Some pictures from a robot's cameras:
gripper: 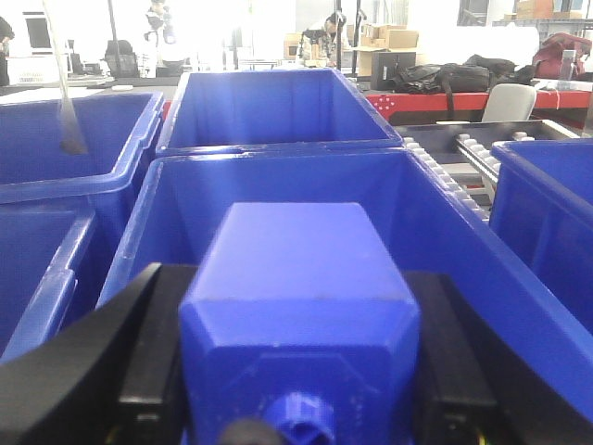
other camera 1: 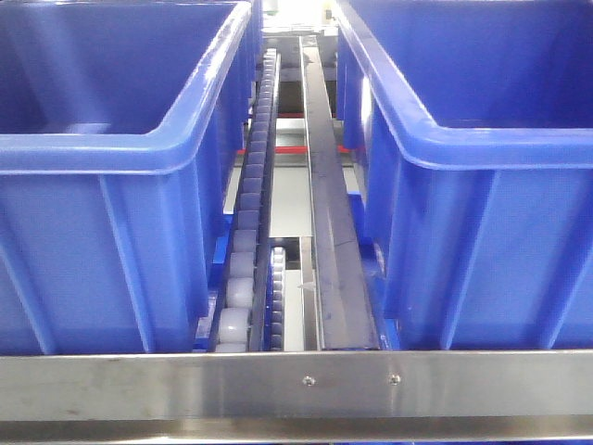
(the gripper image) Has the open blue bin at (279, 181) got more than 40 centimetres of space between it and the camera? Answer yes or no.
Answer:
yes
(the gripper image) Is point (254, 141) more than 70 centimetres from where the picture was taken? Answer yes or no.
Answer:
yes
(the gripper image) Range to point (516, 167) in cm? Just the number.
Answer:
57.9
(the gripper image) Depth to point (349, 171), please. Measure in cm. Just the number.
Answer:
62.5
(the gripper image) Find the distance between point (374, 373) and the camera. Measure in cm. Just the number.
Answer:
7.4
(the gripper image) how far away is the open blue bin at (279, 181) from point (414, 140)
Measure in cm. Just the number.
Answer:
58.7
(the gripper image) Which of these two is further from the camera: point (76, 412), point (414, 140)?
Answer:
point (414, 140)
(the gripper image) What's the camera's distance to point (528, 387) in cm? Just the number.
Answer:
7.4
